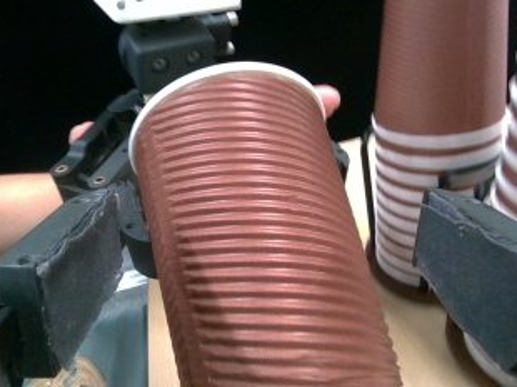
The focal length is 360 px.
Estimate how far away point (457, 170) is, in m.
0.240
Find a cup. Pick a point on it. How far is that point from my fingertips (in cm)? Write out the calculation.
Where the fingertips would meet: at (266, 207), depth ~ 11.2 cm
Cup: at (261, 237), depth ~ 9.9 cm
Forward = object depth - fingertip depth = 9.9 - 11.2 = -1.3 cm
Right of the fingertips ~ -0.2 cm
Down from the fingertips ~ 0.7 cm
Distance = sqrt(forward**2 + right**2 + down**2) = sqrt((-1.3)**2 + (-0.2)**2 + 0.7**2) = 1.5 cm
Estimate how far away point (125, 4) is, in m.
0.168
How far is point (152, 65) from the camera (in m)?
0.185
